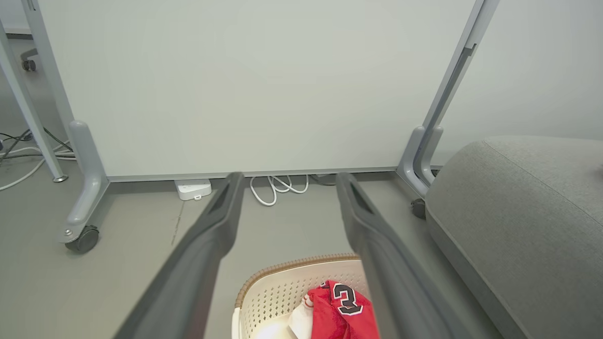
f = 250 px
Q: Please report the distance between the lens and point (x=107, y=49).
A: 48.6 cm.
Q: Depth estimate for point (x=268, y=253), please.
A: 62.9 cm.
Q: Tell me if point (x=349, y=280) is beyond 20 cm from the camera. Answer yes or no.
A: Yes.
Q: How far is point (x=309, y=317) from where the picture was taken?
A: 45.9 cm.
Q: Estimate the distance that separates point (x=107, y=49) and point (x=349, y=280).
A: 68.1 cm.
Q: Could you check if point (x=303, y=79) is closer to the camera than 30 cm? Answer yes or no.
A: No.
